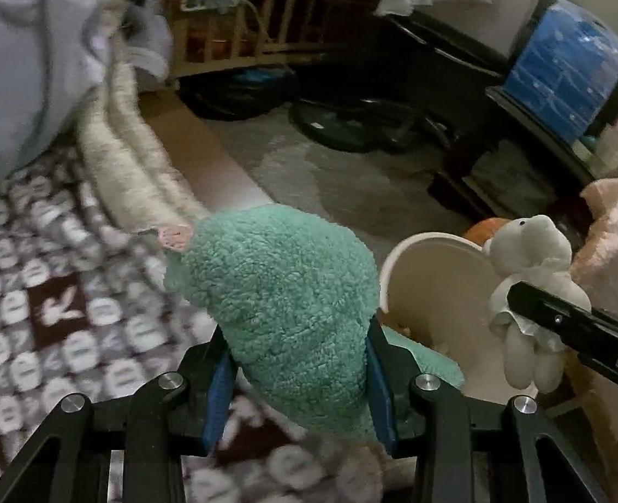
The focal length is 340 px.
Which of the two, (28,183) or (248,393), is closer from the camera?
(248,393)

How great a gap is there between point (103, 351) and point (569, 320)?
268 mm

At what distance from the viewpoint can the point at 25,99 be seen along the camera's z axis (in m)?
0.174

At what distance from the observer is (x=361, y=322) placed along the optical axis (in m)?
0.098

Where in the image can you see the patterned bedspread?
[3,319]

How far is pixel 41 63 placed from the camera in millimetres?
169

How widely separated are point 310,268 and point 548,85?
990 mm

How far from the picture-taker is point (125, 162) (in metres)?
0.210

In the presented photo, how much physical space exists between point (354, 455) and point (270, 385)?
107 millimetres

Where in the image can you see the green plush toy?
(287, 303)

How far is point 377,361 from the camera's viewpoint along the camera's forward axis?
89mm

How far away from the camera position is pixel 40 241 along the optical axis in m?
0.209

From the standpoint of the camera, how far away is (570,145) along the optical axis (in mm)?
685

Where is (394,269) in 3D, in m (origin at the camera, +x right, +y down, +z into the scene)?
(0.104, 0.022, 0.402)

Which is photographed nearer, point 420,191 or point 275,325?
point 275,325

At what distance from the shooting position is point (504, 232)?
0.192 metres

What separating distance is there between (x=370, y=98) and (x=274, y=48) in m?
0.485

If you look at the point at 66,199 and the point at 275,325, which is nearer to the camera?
the point at 275,325

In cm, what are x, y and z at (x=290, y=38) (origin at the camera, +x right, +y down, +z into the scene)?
(-5.7, -72.2, 98.2)
